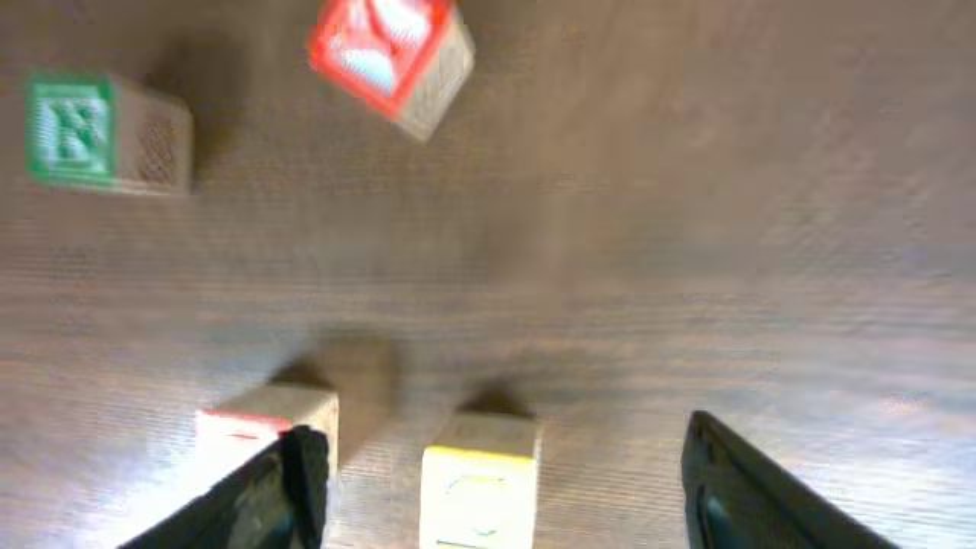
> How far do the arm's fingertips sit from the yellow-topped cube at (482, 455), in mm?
40 mm
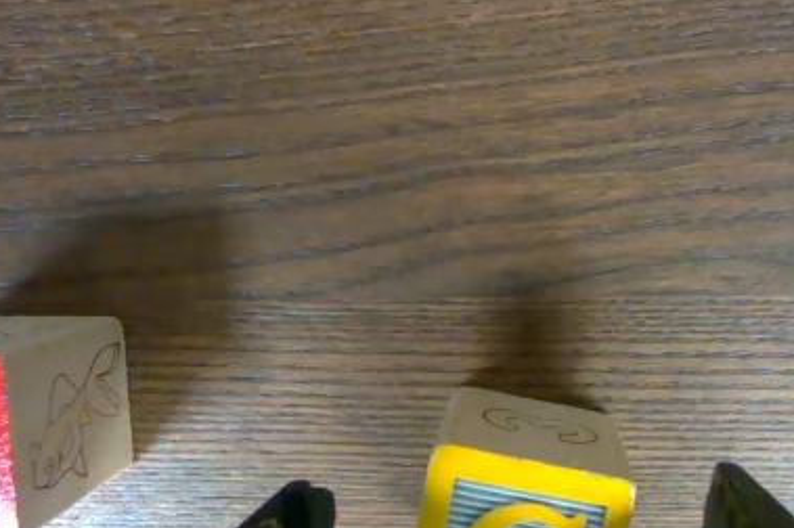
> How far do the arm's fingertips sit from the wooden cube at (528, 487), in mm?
7 mm
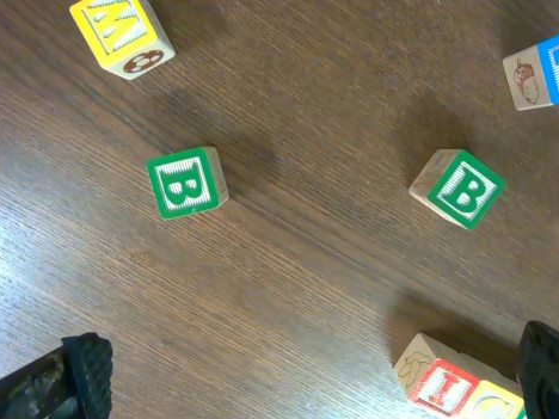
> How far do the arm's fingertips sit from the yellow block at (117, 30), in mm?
164 mm
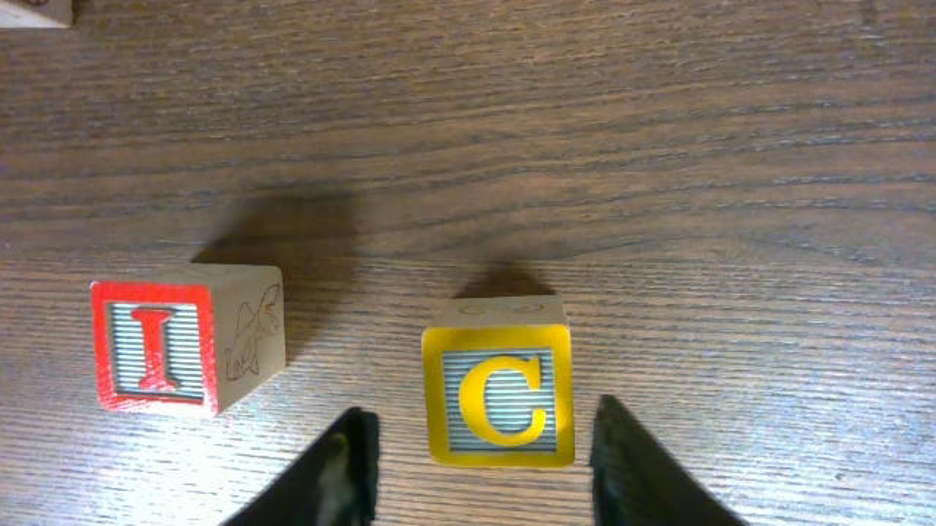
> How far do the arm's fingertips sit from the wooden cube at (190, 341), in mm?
63 mm
